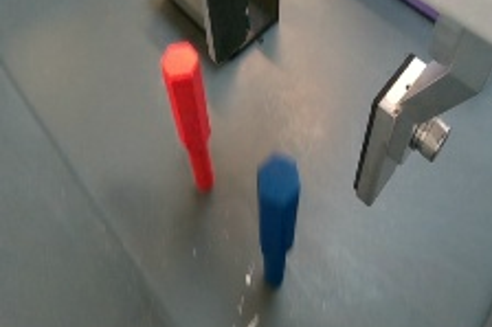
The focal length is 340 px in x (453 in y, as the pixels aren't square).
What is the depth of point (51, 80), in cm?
33.0
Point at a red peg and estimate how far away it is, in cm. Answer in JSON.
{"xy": [181, 62], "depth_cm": 20.2}
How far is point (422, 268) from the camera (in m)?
0.258
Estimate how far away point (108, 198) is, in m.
0.277
